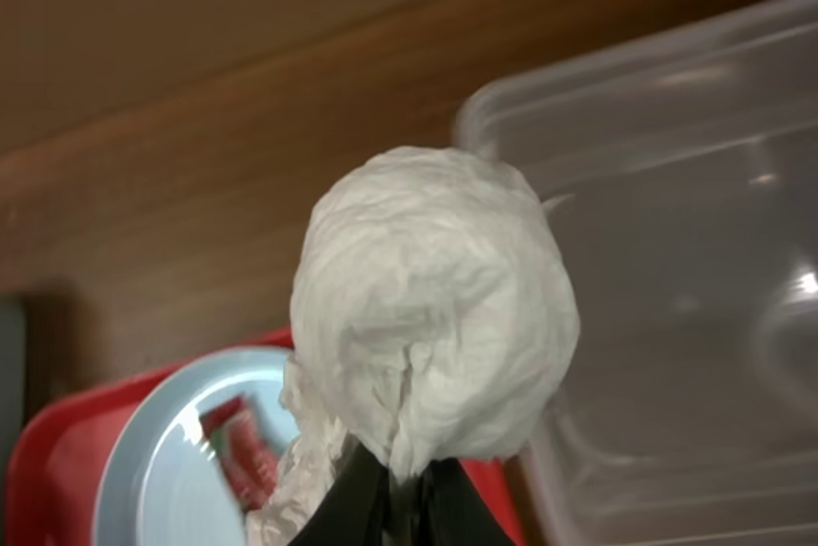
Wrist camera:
Would a gripper entering from the left border of the photo reach the plate at (167, 505) sooner than one entering from the right border?
yes

To drop the red tray at (62, 452) out of the shot soonest, which way should the camera pan, left or right?
right

